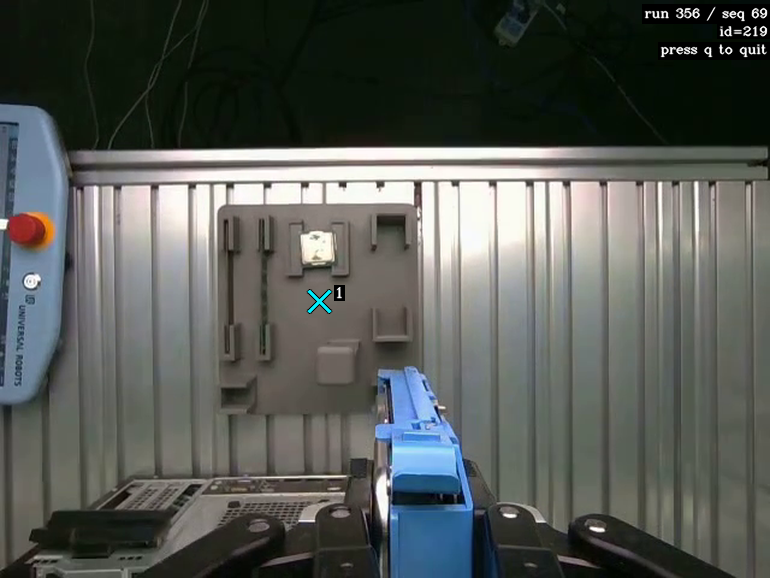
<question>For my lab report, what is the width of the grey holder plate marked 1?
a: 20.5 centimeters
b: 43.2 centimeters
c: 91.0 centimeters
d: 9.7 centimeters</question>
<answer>a: 20.5 centimeters</answer>
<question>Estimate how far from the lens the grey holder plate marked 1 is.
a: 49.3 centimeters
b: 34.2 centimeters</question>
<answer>a: 49.3 centimeters</answer>
